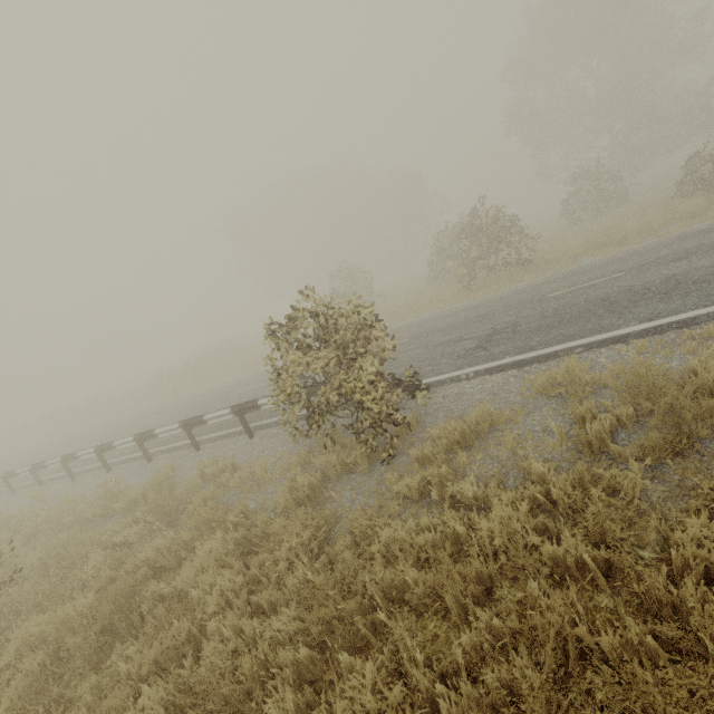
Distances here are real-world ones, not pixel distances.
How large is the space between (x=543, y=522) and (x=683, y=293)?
5982mm

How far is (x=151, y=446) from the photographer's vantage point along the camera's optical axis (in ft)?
38.9

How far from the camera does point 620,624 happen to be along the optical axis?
8.47 feet

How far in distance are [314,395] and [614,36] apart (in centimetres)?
3499

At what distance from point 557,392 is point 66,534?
9254mm

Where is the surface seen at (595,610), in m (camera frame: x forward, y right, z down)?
(2.79, 1.86, 1.98)

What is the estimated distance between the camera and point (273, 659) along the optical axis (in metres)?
3.11

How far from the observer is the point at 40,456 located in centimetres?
1889

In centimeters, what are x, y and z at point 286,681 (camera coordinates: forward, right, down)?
(295, -59, 268)

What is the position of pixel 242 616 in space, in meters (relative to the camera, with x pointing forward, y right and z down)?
(3.84, -1.23, 2.79)

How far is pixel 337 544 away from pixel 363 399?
186 centimetres

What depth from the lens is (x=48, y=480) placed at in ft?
44.5

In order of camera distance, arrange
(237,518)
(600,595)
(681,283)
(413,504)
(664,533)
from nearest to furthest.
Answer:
(600,595), (664,533), (413,504), (237,518), (681,283)

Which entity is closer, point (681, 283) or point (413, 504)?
point (413, 504)

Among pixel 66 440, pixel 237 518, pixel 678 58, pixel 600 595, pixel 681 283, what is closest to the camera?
pixel 600 595

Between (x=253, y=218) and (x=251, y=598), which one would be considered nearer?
(x=251, y=598)

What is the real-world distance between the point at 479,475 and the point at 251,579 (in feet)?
10.2

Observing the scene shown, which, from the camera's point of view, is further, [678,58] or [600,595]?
[678,58]

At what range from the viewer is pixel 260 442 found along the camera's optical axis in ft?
28.5

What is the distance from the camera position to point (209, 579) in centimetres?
427

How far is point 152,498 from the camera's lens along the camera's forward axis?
6434mm
